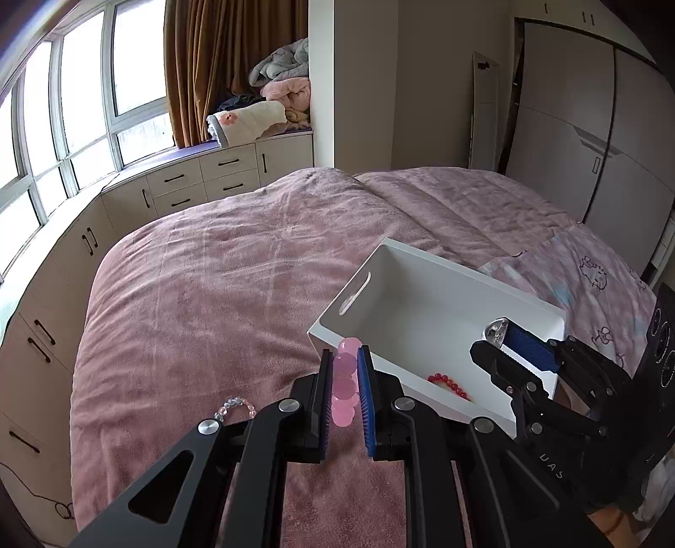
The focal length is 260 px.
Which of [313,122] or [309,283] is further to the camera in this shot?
[313,122]

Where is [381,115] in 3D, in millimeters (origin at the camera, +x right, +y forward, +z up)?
(230, 1207, 990)

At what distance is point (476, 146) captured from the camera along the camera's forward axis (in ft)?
5.447

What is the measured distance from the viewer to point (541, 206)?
2.708 feet

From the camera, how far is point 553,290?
45.8 cm

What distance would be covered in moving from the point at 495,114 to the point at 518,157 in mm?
457

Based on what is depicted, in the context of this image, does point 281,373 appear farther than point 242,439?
Yes

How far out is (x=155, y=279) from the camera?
0.453m

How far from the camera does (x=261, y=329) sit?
391 millimetres

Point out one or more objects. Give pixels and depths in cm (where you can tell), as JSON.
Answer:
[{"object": "pink bead bracelet", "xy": [344, 386]}, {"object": "pink bedspread", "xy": [211, 295], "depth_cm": 42.9}, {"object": "red bead bracelet", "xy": [449, 385]}, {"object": "white box", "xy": [443, 270], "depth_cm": 33.1}, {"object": "pastel bead bracelet", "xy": [233, 404]}, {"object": "wardrobe", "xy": [591, 139]}]

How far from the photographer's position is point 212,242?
0.546m

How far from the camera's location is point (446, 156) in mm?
1674

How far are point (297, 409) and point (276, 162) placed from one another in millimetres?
1675

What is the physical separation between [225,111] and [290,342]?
1.524 metres

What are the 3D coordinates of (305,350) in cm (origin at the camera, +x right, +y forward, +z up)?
(-5.1, 37.3, -8.7)

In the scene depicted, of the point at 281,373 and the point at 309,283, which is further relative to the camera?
the point at 309,283

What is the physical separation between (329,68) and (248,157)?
0.720 m

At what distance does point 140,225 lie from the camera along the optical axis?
125.9 centimetres
